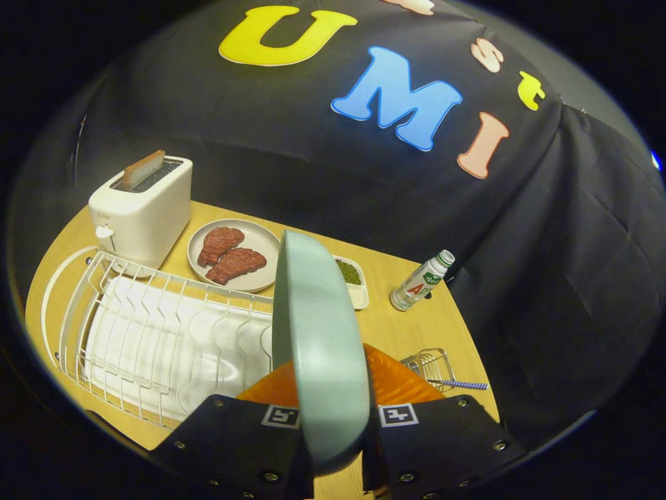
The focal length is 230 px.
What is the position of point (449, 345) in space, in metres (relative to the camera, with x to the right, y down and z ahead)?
(0.294, 0.276, 0.473)

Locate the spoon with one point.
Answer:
(464, 385)

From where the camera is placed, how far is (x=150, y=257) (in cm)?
28.7

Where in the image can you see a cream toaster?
[141,207]

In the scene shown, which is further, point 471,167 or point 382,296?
point 471,167

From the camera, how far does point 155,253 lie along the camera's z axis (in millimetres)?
303

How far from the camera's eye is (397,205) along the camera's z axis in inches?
30.15

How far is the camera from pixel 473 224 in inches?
34.09

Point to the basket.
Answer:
[429,362]

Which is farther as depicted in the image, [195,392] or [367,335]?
[367,335]

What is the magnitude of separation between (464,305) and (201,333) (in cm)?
100.6

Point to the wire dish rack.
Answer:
[157, 334]

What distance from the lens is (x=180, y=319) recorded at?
286 mm

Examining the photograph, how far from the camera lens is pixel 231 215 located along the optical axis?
1.841 ft

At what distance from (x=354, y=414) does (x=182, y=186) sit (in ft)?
1.518

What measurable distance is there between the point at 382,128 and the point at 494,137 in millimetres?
489

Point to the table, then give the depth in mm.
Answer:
(407, 326), 483 mm

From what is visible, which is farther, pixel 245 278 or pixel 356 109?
pixel 356 109

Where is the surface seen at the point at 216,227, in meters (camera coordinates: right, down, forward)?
(-0.268, -0.061, 0.474)

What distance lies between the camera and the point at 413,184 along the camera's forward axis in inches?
28.29

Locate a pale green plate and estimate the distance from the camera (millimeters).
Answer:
(320,348), 79 millimeters

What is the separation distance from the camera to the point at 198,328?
0.291m

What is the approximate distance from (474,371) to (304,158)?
80.9 centimetres
